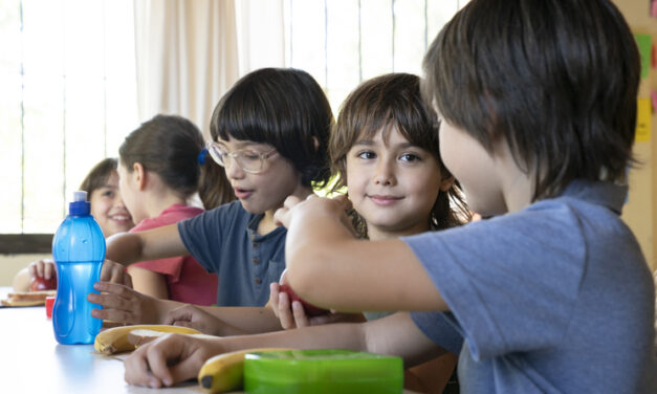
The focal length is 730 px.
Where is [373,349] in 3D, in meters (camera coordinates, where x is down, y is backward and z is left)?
(0.21, -0.99, -0.06)

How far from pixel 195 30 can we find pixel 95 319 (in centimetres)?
260

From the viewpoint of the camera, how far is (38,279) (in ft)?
7.13

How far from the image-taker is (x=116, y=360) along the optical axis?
0.98 meters

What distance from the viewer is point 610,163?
2.49 feet

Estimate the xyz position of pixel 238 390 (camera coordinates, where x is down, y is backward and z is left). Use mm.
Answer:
(203, -764, 95)

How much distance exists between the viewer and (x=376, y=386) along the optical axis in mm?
664

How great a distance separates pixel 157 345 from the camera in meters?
0.79

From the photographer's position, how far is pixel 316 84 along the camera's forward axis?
177cm

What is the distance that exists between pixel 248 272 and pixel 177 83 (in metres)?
1.96

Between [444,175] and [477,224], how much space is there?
75 cm

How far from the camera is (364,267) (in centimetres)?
67

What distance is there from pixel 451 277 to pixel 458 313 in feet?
0.11

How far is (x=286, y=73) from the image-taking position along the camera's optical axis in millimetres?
1750

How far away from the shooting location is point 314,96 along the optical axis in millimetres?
1750

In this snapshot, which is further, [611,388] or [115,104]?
[115,104]

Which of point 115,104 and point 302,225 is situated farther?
point 115,104

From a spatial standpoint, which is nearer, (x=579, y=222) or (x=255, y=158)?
(x=579, y=222)

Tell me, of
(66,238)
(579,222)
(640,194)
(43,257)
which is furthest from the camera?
(640,194)

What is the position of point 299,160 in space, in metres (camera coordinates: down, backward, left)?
(-0.09, -1.72, 0.07)

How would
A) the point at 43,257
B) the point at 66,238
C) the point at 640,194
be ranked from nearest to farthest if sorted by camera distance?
the point at 66,238, the point at 43,257, the point at 640,194

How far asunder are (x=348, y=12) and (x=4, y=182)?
6.33ft

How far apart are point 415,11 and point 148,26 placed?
1.49 m
